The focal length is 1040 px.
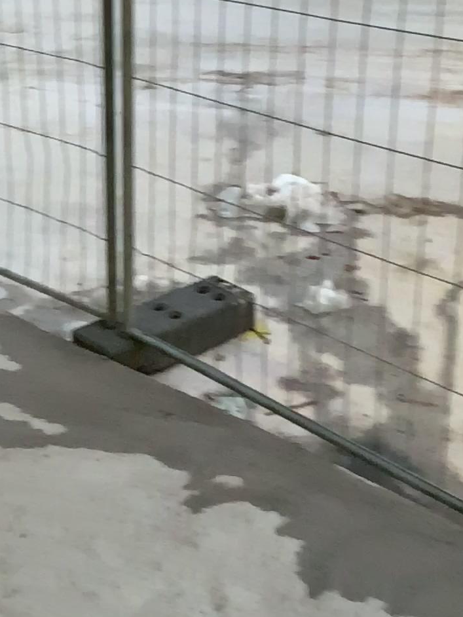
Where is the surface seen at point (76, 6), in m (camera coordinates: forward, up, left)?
(3.34, 0.99, 0.51)

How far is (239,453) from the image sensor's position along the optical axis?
293 cm

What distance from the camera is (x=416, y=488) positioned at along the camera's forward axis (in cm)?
289

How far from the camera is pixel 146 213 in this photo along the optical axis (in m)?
3.41

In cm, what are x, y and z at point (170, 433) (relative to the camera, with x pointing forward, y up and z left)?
(304, -35, 17)

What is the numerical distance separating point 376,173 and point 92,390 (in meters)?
1.21

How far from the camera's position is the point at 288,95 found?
276cm

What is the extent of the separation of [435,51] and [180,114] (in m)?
0.99

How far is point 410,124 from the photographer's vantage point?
2.49 meters

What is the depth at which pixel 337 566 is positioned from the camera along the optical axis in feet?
8.09

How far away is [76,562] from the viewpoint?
2.48 meters

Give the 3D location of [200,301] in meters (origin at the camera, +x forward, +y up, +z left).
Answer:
(3.44, 0.02, 0.10)

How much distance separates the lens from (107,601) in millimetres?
2357

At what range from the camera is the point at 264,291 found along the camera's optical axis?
4.09 m
